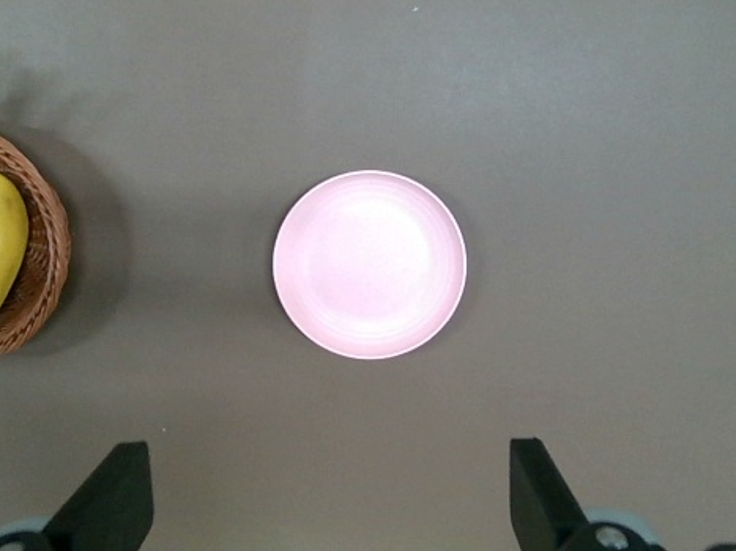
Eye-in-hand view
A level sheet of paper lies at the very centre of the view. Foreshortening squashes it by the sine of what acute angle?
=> ~76°
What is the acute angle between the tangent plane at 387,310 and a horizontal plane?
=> ~2°
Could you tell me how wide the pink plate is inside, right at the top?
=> ~18 cm
